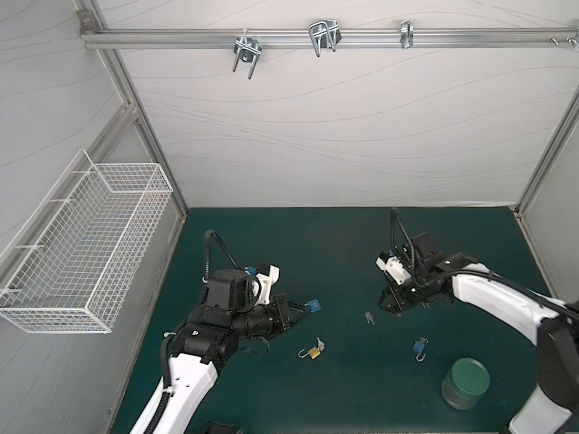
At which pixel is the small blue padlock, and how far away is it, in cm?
(419, 346), 91.7 cm
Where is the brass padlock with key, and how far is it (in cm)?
(314, 353), 90.2 cm
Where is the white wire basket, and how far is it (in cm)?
(71, 268), 69.2 cm
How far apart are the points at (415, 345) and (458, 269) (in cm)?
34.7
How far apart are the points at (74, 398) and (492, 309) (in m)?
0.853
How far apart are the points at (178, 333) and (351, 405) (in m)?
0.468
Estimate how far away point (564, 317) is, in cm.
51.3
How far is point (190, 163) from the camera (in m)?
1.127
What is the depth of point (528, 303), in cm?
53.4
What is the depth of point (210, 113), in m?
0.992
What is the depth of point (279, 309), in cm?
65.7
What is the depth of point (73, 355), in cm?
73.5
